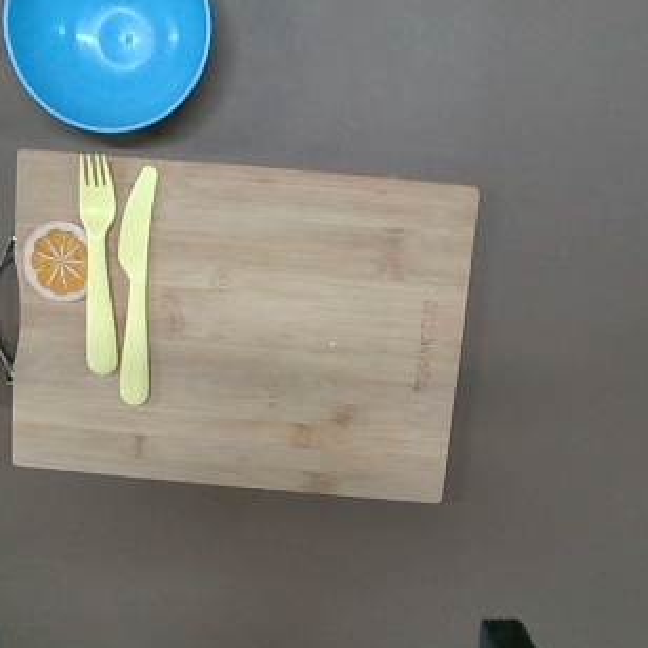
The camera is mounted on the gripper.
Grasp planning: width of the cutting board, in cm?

32.4

